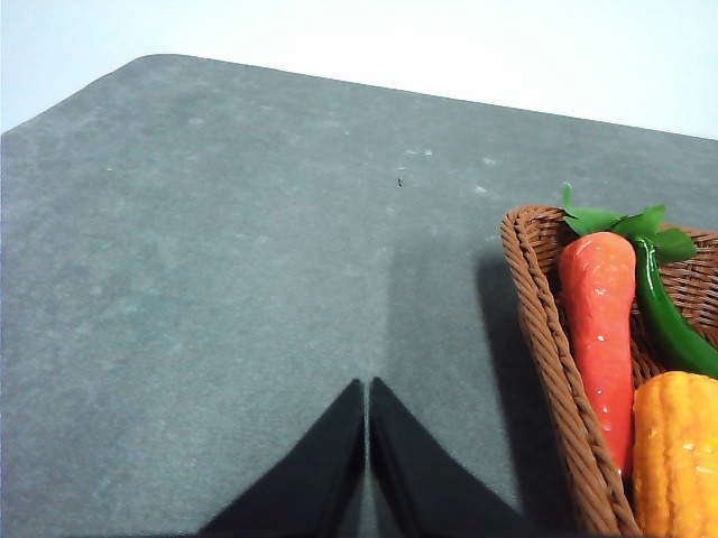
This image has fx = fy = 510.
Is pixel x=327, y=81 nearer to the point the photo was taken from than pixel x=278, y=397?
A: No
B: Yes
A
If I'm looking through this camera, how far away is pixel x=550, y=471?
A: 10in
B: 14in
A
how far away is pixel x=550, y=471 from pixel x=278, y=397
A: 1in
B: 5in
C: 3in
B
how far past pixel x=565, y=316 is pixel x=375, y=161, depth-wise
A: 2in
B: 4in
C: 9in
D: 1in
C
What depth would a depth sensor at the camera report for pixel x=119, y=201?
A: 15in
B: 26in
A
